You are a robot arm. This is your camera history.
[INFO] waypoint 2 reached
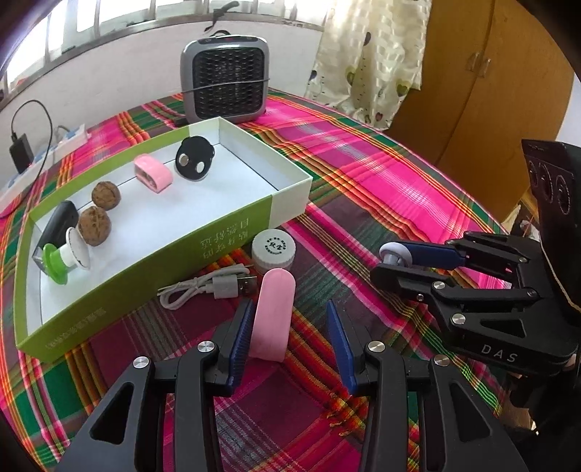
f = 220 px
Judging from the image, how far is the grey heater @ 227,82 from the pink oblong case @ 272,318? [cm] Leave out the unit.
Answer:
27.4
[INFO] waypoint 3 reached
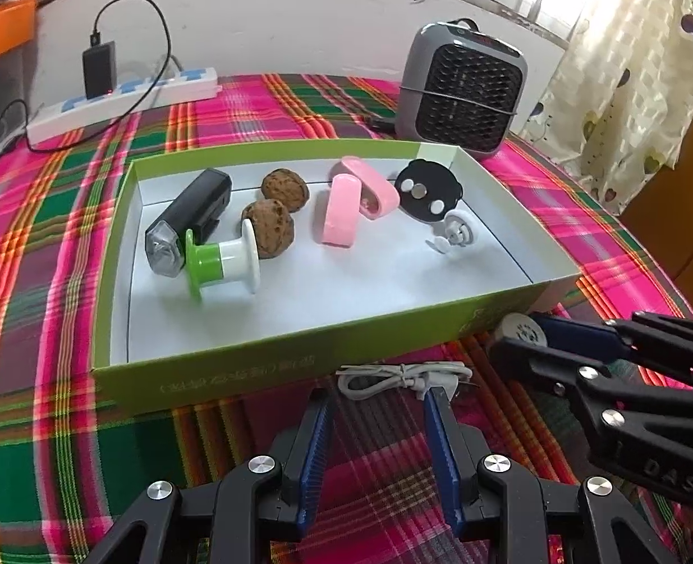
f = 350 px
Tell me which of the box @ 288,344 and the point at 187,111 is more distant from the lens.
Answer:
point at 187,111
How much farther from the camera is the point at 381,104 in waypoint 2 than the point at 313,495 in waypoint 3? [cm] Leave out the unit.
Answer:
57.7
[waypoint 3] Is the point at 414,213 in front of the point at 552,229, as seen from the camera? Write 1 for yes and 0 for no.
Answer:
1
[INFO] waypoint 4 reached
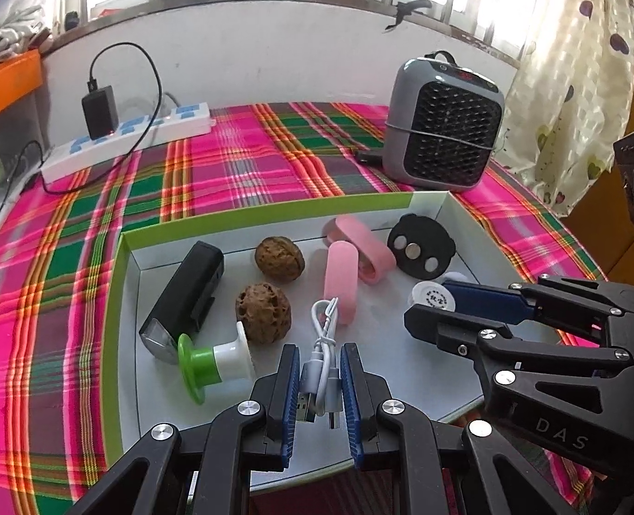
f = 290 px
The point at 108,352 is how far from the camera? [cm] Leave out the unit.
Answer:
9.8
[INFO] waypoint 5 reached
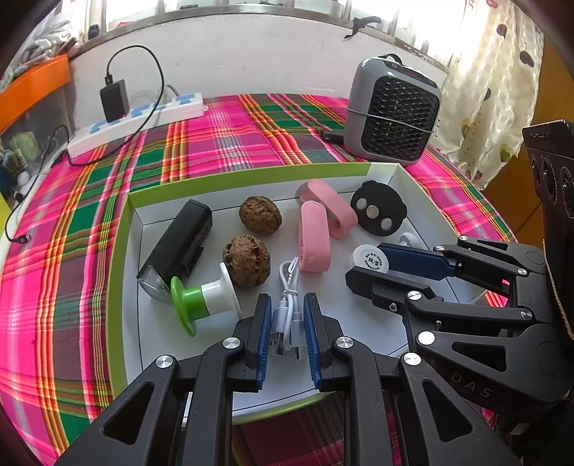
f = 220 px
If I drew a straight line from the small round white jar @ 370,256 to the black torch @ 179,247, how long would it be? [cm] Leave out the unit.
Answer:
11.7
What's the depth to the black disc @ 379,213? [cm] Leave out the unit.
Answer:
16.3
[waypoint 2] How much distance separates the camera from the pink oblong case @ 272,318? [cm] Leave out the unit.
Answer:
10.4
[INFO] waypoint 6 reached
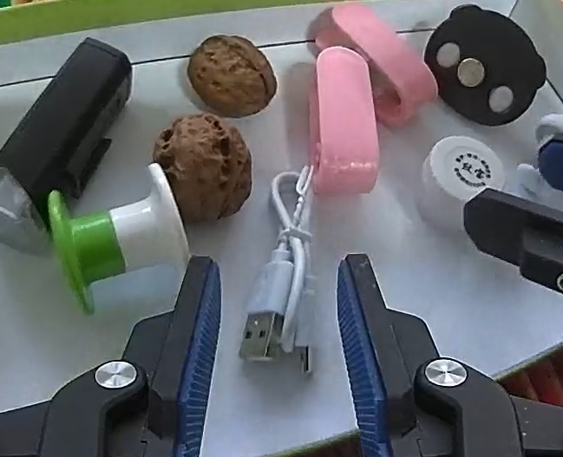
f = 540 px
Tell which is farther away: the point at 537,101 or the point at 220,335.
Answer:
point at 537,101
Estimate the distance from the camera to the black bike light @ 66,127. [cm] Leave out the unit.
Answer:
13.7
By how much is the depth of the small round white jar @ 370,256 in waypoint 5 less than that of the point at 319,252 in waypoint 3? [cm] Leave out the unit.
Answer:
5.4
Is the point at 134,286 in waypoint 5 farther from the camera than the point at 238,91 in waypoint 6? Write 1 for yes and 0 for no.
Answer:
0
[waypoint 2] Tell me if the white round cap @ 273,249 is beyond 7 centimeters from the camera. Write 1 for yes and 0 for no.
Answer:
1
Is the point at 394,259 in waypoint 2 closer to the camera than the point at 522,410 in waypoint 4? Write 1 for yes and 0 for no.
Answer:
0
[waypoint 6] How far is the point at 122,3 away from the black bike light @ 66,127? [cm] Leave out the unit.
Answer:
5.3
